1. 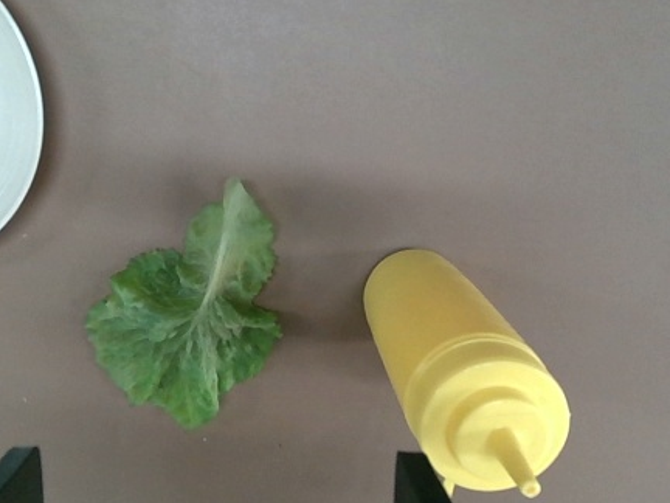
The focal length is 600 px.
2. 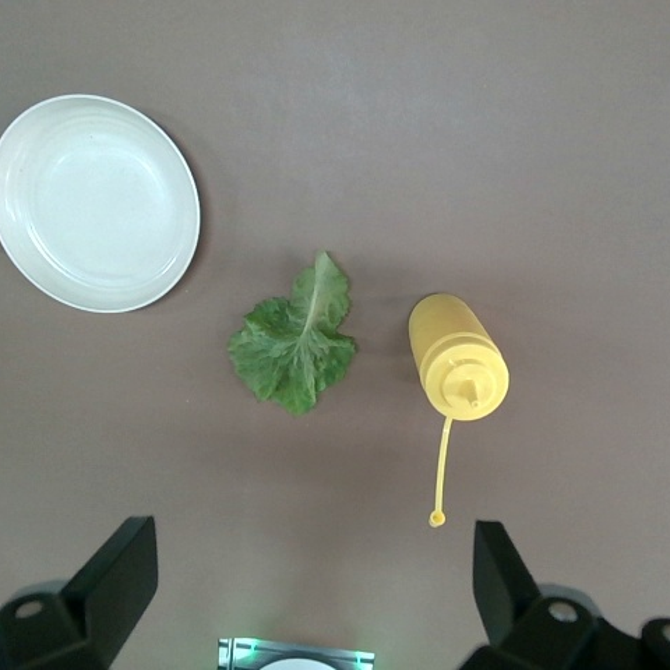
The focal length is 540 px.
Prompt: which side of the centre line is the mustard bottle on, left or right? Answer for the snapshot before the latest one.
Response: right

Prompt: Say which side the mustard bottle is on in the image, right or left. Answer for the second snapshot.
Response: right

